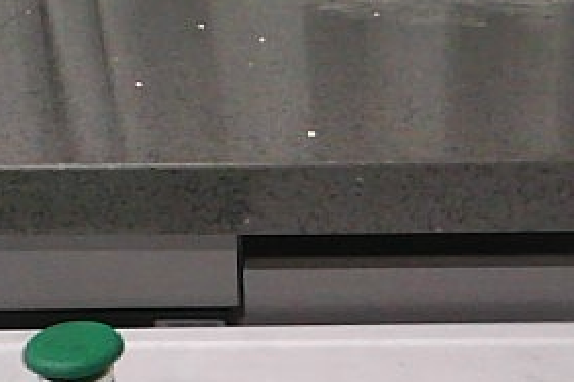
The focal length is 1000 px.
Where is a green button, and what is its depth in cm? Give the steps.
Location: (74, 350)
Endpoints: (23, 351), (121, 351)
Span in the image = 121 - 23 = 98 px
Real span: about 3.8 cm
Distance = focal length * real span / span in the image = 1000 * 3.8 / 98 = 38.8 cm
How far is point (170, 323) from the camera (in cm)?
57.5
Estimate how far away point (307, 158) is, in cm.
52.4
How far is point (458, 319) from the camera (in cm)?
56.7
